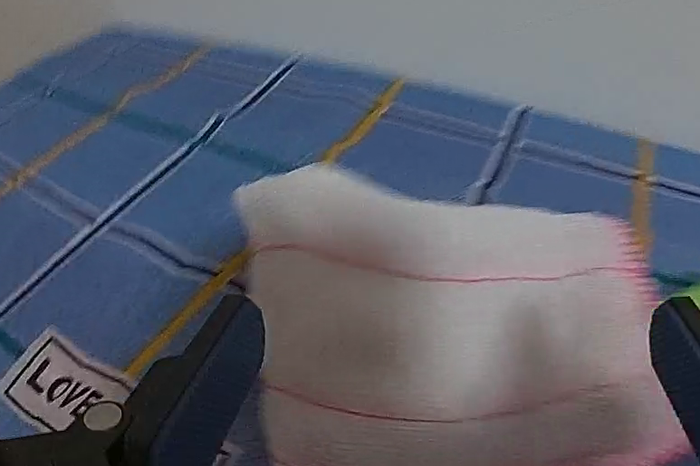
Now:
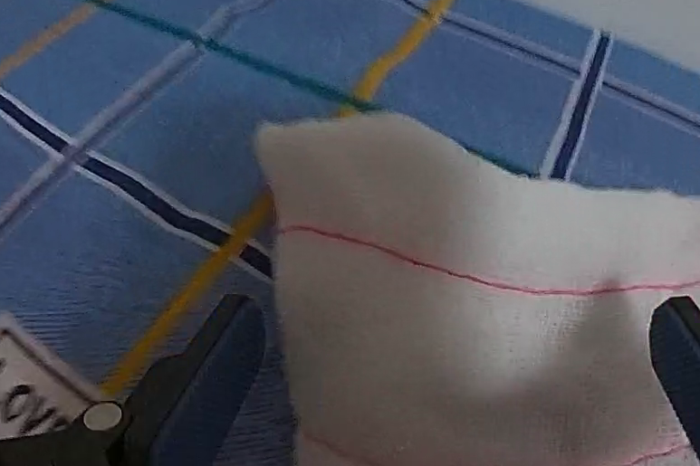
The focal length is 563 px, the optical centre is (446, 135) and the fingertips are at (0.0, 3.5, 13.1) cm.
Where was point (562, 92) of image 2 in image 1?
[483, 157]
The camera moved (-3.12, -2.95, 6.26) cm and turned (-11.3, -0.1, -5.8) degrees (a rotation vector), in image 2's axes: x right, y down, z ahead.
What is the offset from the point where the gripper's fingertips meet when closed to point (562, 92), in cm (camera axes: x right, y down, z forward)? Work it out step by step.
Same point in image 1: (483, 157)
Lens distortion: small
Without the rotation = (483, 157) rotated by (11.3, 0.1, 5.8) degrees = (488, 49)
Disparity in x = 488 − 562 = -74 px
Pixels from centre = 488 − 446 = 42 px
Depth = (focal length × move right − pixels from centre × move ahead) ÷ disparity = (563 × (-3.12) − 42 × 6.26) ÷ (-74) = (-1756.56 − 262.92) ÷ (-74) = -2019.48 ÷ (-74) = 27.3 cm
Right of the camera ≈ 5.8 cm
Down from the camera ≈ -2.1 cm
From the fingertips = (right, down, depth) − fingertips = (5.8, -2.1, 27.3) − (0.0, 3.5, 13.1) = (5.8, -5.6, 14.2) cm
Between the fingers? no
